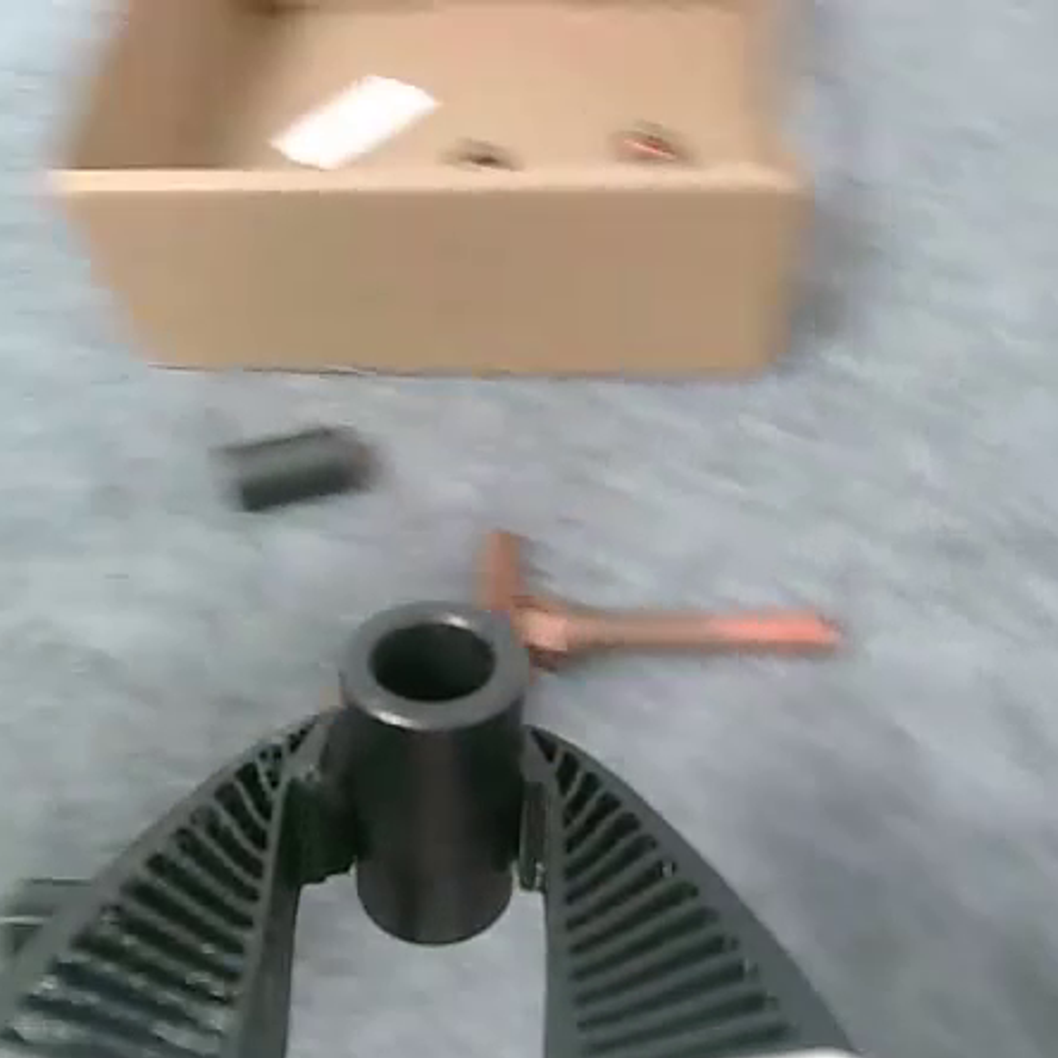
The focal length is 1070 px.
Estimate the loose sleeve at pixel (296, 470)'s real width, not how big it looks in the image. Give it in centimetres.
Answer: 1.9 centimetres
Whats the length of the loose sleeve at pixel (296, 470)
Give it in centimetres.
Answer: 3.8 centimetres
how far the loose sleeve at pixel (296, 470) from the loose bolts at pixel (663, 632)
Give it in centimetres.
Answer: 10.6 centimetres
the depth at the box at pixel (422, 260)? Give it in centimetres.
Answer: 27.9 centimetres
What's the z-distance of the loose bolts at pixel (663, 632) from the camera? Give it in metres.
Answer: 0.257 metres
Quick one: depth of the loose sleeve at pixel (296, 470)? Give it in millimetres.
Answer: 286 millimetres
